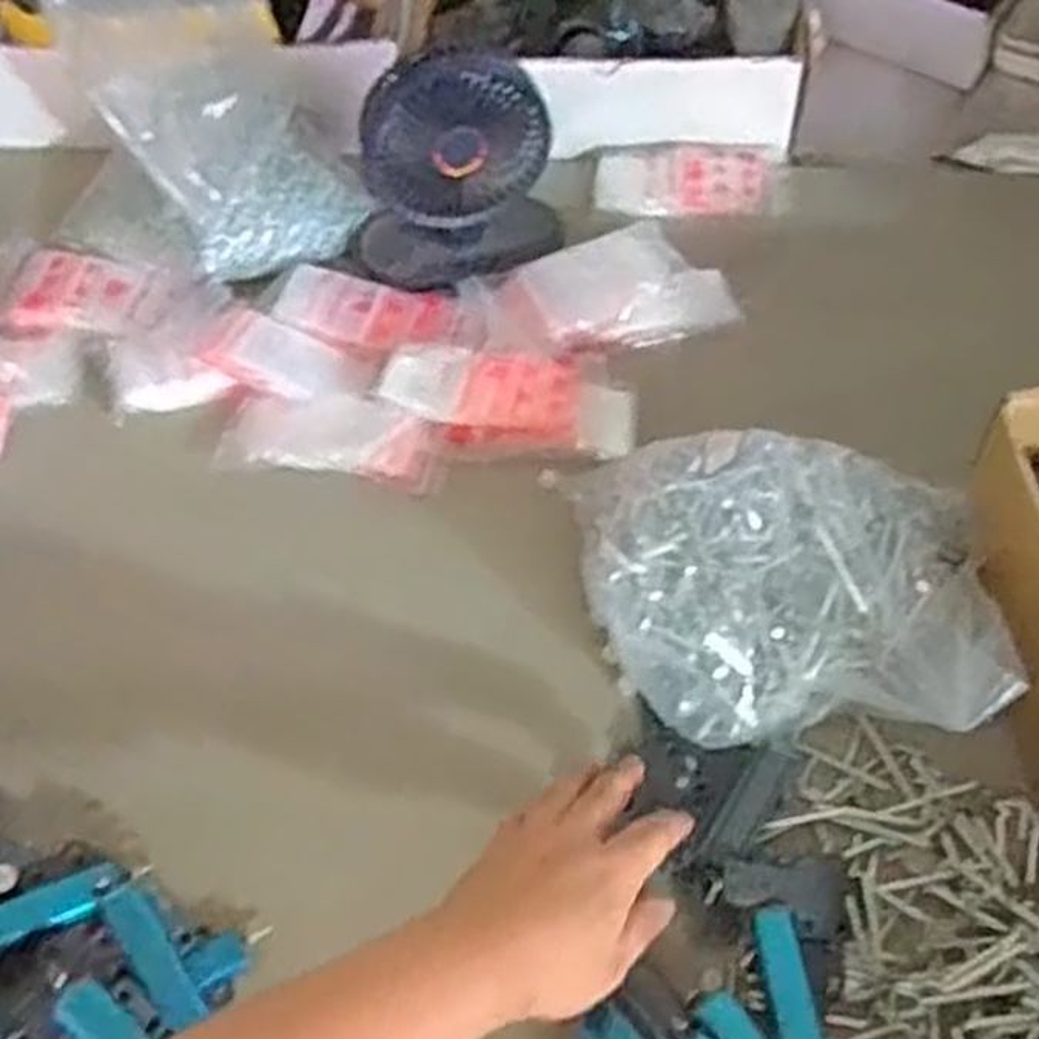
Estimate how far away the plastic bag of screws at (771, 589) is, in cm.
65.7
